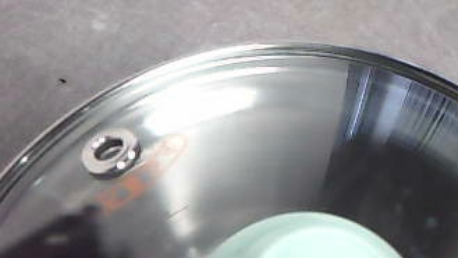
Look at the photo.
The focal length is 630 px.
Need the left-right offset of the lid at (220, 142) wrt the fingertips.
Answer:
Around 2.1 cm to the left.
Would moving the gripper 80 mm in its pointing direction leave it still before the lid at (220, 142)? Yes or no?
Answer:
No.
